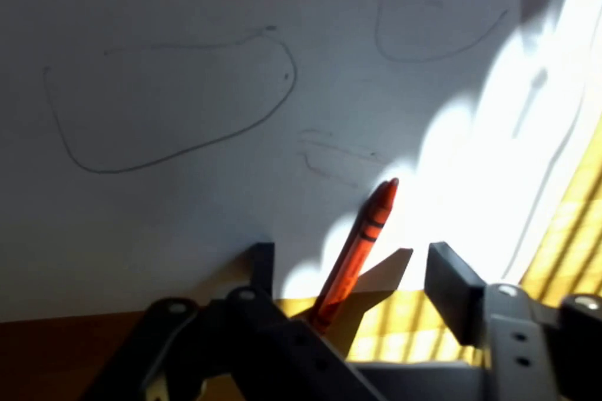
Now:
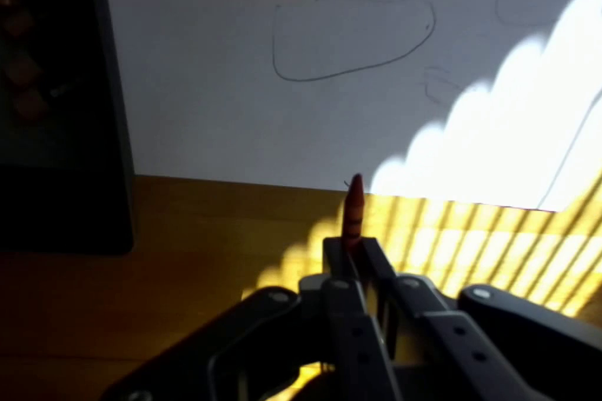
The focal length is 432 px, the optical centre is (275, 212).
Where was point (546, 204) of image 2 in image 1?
hidden
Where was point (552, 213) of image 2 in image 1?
hidden
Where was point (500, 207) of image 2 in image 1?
hidden
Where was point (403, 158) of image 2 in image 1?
[317, 261]
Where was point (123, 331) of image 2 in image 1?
out of view
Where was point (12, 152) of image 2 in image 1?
out of view
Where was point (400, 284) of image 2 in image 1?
on the gripper
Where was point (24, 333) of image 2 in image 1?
out of view
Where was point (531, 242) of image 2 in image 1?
hidden
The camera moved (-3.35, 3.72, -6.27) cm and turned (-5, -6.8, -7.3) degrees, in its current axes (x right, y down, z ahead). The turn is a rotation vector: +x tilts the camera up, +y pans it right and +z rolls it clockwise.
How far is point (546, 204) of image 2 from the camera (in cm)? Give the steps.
In image 1: hidden, so can't triangulate
Depth by eye: about 24.8 cm
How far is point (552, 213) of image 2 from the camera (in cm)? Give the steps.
In image 1: hidden, so can't triangulate
Depth by eye: about 25.3 cm
